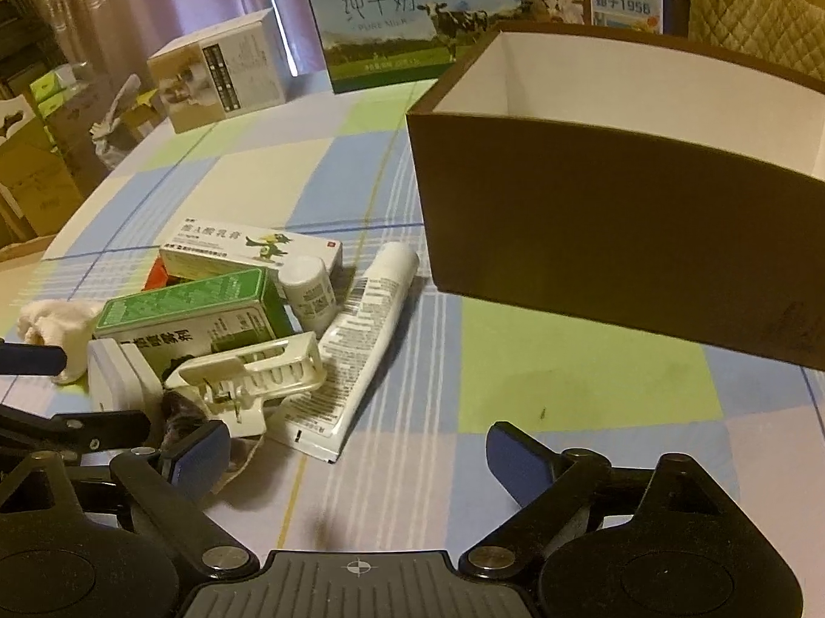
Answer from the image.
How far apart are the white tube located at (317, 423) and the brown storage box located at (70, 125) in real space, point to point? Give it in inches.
49 inches
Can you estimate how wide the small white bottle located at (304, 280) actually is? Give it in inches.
1 inch
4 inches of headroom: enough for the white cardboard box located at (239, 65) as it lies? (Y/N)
N
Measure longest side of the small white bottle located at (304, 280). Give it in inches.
2 inches
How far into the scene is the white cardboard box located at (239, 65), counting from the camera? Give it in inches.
22 inches
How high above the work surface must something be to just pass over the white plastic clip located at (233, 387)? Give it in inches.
2 inches
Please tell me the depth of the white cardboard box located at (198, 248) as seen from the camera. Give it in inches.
12 inches
